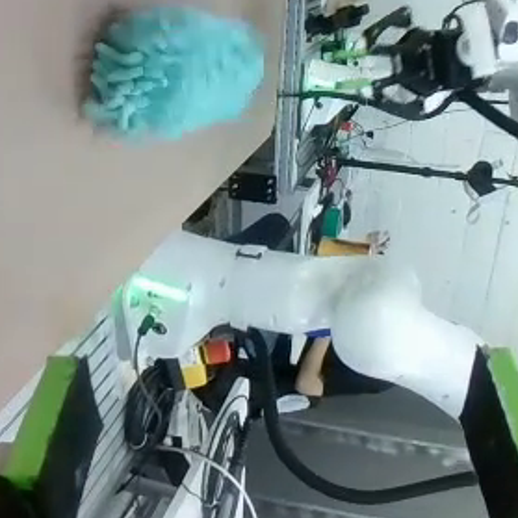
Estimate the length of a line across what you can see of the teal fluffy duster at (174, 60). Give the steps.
True span ≈ 10.0 cm
Opposite edges: (174, 8), (174, 138)
Span in pixels = 138 - 8 = 130 px
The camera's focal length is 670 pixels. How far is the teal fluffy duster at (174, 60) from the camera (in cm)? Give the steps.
Distance from the camera = focal length × true span / span in pixels = 670 × 10.0 / 130 = 51.5 cm
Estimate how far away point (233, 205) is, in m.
1.98
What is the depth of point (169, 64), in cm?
47.3
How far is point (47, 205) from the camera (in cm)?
42.4
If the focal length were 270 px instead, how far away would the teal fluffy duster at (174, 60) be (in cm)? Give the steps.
Distance from the camera = focal length × true span / span in pixels = 270 × 10.0 / 130 = 20.8 cm
